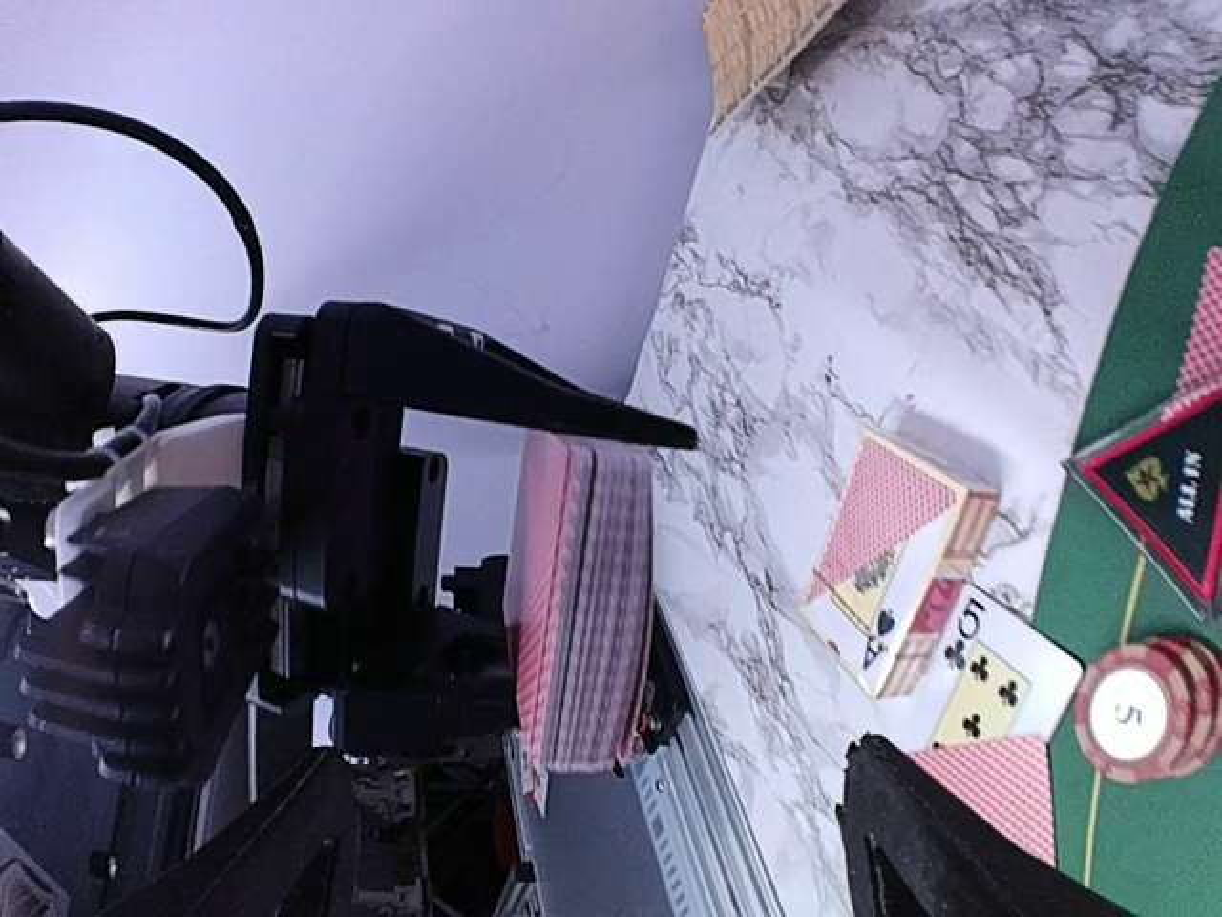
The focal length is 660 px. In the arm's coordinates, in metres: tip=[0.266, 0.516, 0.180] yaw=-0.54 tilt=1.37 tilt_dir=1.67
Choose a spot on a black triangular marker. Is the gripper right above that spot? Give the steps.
Black triangular marker: pixel (1159, 478)
Going straight down, the gripper lands at: (1104, 705)
Offset right in the picture ~ 0.033 m
Offset up in the picture ~ 0.058 m
Picture right, in the arm's axes = (cos(yaw), sin(yaw)) = (cos(-0.54), sin(-0.54)) = (0.858, -0.514)
Picture up, in the arm's axes = (-sin(yaw), cos(yaw)) = (0.514, 0.858)
Move = offset right * picture right + offset up * picture up = 0.033 * (0.858, -0.514) + 0.058 * (0.514, 0.858) = (0.058, 0.033) m
New position = tip + move = (0.266, 0.516) + (0.058, 0.033) = (0.324, 0.549) m
Length of the move = sqrt(0.058**2 + 0.033**2) = 0.067 m
Lined up (within 0.02 m)? 0.067 >= 0.02, so no
